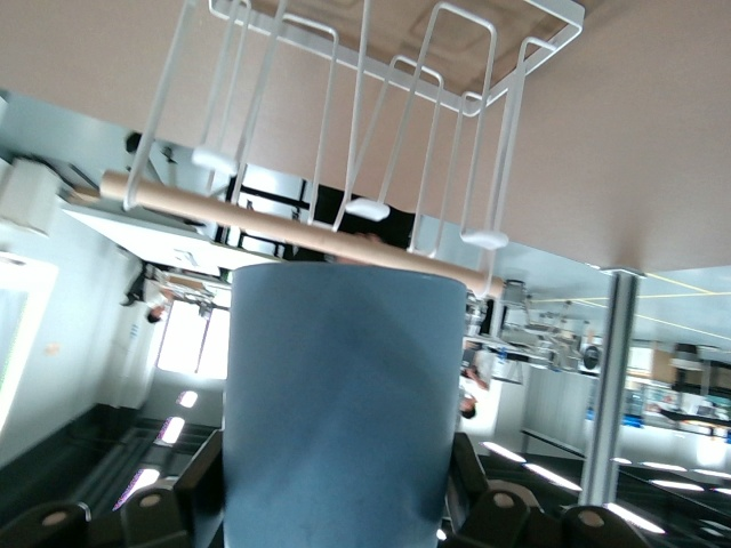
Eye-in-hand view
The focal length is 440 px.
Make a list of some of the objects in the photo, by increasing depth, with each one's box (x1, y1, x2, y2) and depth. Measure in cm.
white wire rack: [102, 0, 584, 297]; 36.9 cm
silver metal pole: [579, 269, 641, 506]; 84.3 cm

